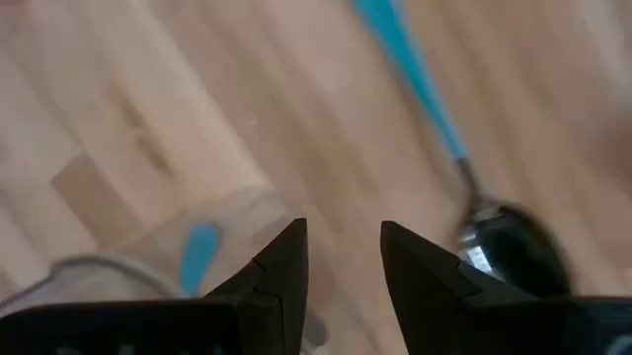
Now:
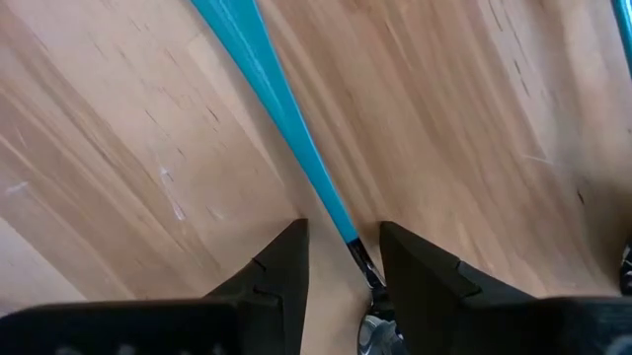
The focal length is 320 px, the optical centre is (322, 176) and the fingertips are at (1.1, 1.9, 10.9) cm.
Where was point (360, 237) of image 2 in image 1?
[465, 154]
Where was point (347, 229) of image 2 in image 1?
[458, 147]
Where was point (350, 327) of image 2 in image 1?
[452, 233]
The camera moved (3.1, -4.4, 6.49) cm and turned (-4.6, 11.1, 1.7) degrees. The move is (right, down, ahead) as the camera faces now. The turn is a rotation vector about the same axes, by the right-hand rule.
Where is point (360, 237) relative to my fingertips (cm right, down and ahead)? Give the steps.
In image 1: (465, 154)
Lens distortion: small
With the camera's turn undone = (465, 154) rotated by (4.6, -11.1, -1.7) degrees = (396, 127)
Disparity in y = 127 - 237 = -110 px
Pixels from centre = 127 - 176 = -49 px
Depth = (focal length * move down - pixels from centre * move ahead) / disparity = (320 * (-4.4) - (-49) * 6.49) / (-110) = (-1408 - (-318.01)) / (-110) = -1089.99 / (-110) = 9.9 cm
Right of the camera = (x - centre x) * depth / focal length = (360 - 322) * 9.9 / 320 = 1.2 cm
Down from the camera = (y - centre y) * depth / focal length = (237 - 176) * 9.9 / 320 = 1.9 cm
Offset = (right, down, depth) - fingertips = (1.2, 1.9, 9.9) - (1.1, 1.9, 10.9) = (0.1, 0.0, -1.0) cm
If I closed now, would that point be between the fingertips? yes
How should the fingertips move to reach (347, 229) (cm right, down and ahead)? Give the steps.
In image 1: (458, 147)
Lens distortion: small
With the camera's turn undone = (458, 147) rotated by (4.6, -11.1, -1.7) degrees = (389, 120)
Disparity in y = 120 - 229 = -109 px
Pixels from centre = 120 - 176 = -56 px
Depth = (focal length * move down - pixels from centre * move ahead) / disparity = (320 * (-4.4) - (-56) * 6.49) / (-109) = (-1408 - (-363.44)) / (-109) = -1044.56 / (-109) = 9.6 cm
Right of the camera = (x - centre x) * depth / focal length = (347 - 322) * 9.6 / 320 = 0.8 cm
Down from the camera = (y - centre y) * depth / focal length = (229 - 176) * 9.6 / 320 = 1.6 cm
Offset = (right, down, depth) - fingertips = (0.8, 1.6, 9.6) - (1.1, 1.9, 10.9) = (-0.3, -0.3, -1.3) cm
If I closed now, would that point be between the fingertips? yes
